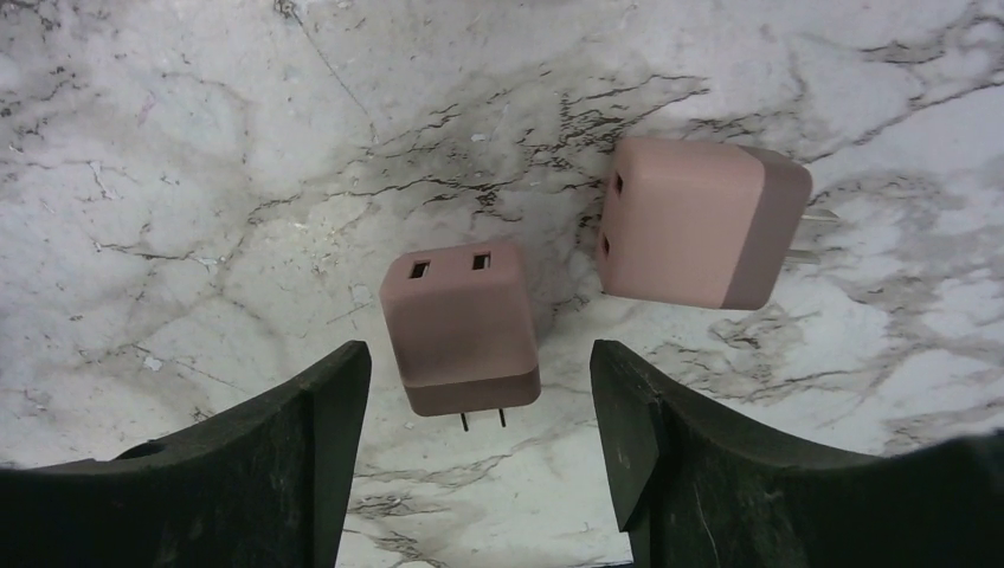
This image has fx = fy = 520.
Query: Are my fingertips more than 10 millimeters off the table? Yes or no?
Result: Yes
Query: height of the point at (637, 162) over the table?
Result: 23 millimeters
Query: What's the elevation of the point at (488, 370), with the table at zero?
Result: 28 millimeters
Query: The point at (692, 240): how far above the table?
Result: 27 millimeters
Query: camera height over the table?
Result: 145 millimeters
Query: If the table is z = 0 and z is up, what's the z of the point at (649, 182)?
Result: 25 millimeters
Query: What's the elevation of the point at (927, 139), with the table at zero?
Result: 0 millimeters
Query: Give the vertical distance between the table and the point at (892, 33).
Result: 0 millimeters
